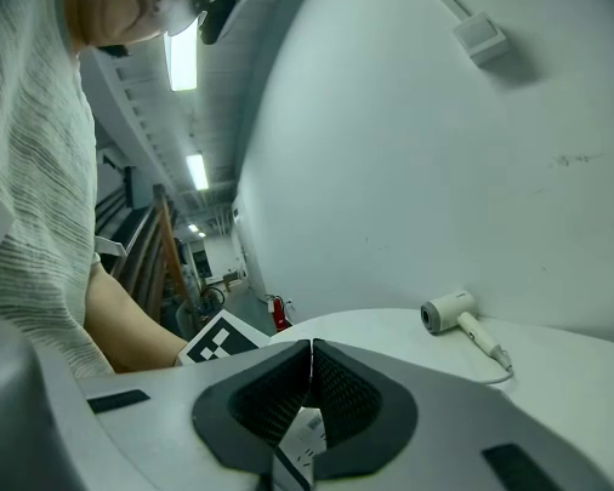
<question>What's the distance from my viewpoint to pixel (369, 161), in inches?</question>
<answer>21</answer>
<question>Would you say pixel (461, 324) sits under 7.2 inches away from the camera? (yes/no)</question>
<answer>No</answer>
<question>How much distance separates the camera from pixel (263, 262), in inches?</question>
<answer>91</answer>
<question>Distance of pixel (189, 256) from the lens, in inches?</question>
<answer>143</answer>
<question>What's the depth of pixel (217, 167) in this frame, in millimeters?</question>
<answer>2733</answer>
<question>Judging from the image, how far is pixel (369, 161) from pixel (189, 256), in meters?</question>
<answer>4.18</answer>
